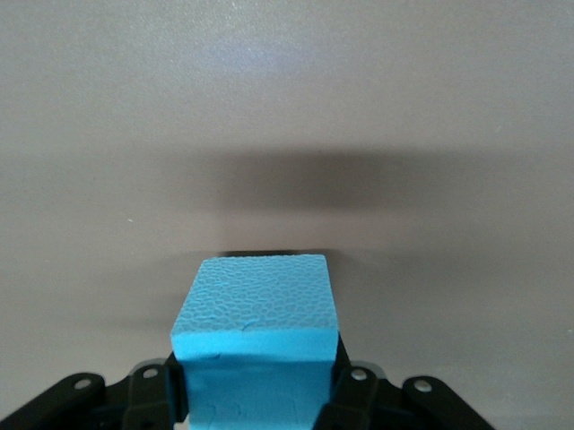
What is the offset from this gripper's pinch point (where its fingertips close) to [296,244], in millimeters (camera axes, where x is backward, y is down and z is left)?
(-26, -45, -15)

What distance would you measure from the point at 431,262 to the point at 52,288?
0.718 ft

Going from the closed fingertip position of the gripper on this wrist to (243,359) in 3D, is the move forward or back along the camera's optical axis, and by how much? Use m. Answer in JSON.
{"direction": "back", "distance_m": 0.041}

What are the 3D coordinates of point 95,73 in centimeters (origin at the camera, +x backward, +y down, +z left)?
(-16.4, -6.8, 9.2)

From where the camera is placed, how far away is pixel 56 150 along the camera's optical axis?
176 mm

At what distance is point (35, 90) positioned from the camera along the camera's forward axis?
0.548ft

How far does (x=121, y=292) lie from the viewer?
20.1 centimetres

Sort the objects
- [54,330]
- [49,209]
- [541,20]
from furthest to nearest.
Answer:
[54,330], [49,209], [541,20]

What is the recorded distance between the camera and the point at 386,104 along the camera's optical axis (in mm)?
166

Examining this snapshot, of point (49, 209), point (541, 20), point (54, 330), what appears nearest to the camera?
point (541, 20)

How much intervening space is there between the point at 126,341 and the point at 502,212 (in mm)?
230

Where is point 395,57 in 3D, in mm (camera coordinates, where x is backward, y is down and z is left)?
(-160, -74, -49)

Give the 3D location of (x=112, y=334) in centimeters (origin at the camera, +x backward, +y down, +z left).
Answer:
(-21.1, 7.3, 10.8)

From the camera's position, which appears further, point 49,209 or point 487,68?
point 49,209

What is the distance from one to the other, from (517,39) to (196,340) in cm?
18.8

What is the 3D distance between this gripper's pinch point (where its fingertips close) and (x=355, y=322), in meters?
0.065

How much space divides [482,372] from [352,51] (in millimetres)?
205

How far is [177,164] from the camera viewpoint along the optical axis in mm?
177

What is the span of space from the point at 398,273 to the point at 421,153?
6.7 cm

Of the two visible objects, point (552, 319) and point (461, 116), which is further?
point (552, 319)

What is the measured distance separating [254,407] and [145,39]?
165 mm

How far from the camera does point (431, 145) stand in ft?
0.565

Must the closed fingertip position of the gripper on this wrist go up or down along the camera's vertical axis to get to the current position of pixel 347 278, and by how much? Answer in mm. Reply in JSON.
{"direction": "up", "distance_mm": 25}

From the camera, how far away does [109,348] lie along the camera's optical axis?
0.214 m

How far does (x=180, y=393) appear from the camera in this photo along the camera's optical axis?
12.7 centimetres

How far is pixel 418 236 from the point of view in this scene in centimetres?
18.8

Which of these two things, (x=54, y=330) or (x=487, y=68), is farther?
(x=54, y=330)
